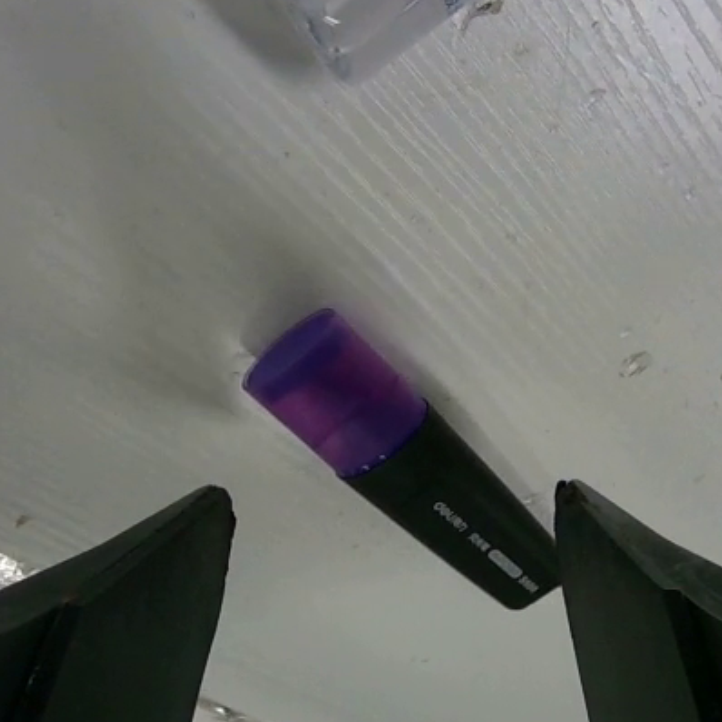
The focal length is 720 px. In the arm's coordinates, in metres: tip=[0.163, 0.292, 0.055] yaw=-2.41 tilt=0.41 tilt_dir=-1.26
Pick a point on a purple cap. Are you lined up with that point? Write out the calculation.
Purple cap: pixel (323, 381)
Spot straight below the gripper: (383, 462)
Error right in the image ≈ -0.012 m
Error up in the image ≈ 0.021 m
Image right, in the arm's axes = (cos(yaw), sin(yaw)) = (cos(-2.41), sin(-2.41)) = (-0.744, -0.668)
Image up, in the arm's axes = (-sin(yaw), cos(yaw)) = (0.668, -0.744)
Move = error right × image right + error up × image up = -0.012 × (-0.744, -0.668) + 0.021 × (0.668, -0.744) = (0.023, -0.008) m
Target = tip + move = (0.163, 0.292) + (0.023, -0.008) = (0.186, 0.284) m
Length of the move = √(0.023² + (-0.008)²) = 0.024 m
Lined up (within 0.02 m)? 0.024 ≥ 0.02, so no
